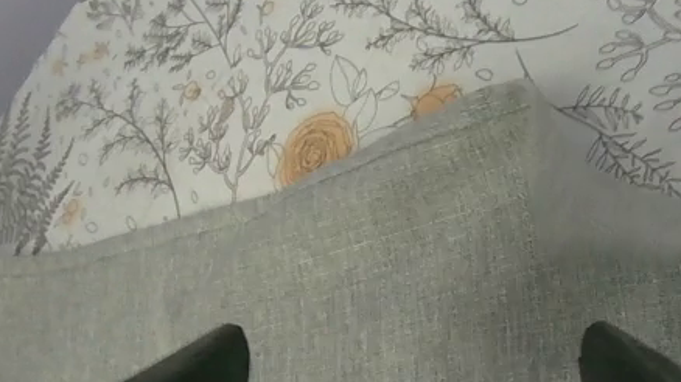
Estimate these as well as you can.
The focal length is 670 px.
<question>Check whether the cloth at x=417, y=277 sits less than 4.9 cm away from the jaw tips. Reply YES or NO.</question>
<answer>NO</answer>
